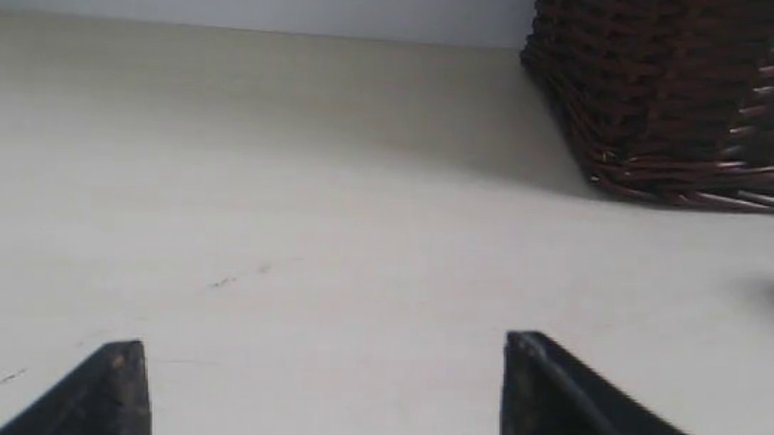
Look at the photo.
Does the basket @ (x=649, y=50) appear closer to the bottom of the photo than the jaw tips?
no
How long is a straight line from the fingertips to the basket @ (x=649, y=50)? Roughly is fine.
roughly 0.41 m
